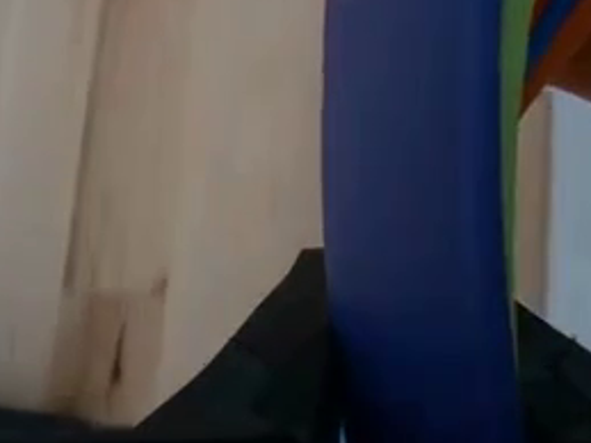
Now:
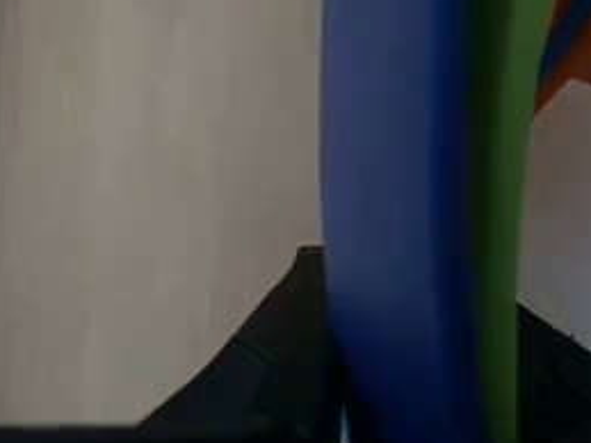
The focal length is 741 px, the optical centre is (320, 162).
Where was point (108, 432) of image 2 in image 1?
on the gripper
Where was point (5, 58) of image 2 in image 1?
out of view
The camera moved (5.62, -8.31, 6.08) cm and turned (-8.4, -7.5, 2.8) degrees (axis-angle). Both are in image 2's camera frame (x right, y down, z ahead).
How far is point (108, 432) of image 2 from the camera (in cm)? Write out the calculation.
Same point in image 1: it moves with the camera, so can't triangulate
Depth by eye ≈ 3.5 cm
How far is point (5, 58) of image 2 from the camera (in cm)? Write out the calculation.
Same point in image 1: out of view, so can't triangulate
Depth by eye ≈ 25.0 cm
